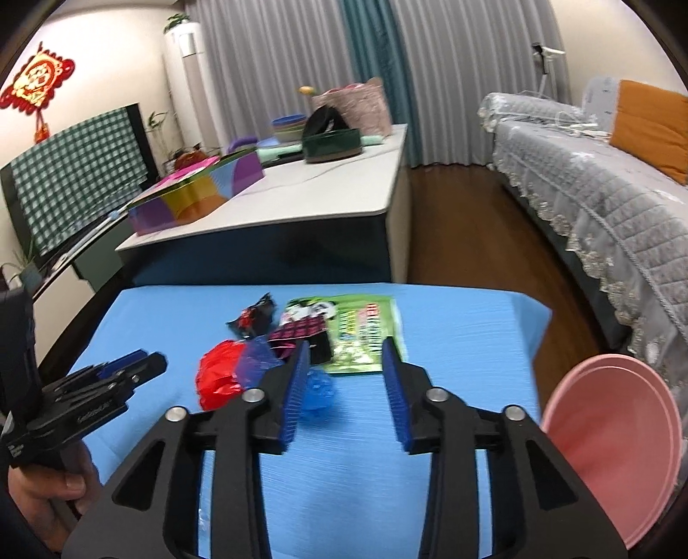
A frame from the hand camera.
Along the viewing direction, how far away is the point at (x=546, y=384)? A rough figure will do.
17 in
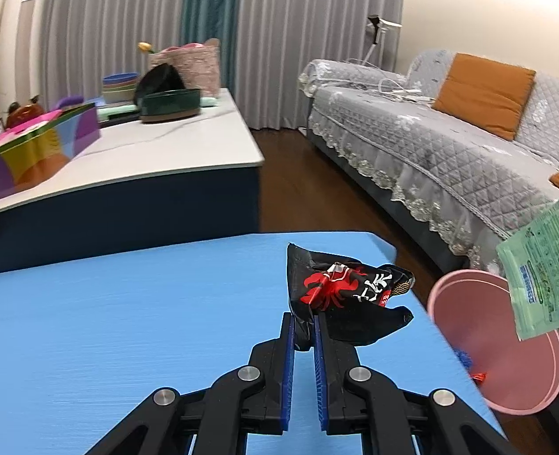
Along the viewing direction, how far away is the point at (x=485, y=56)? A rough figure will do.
39 in
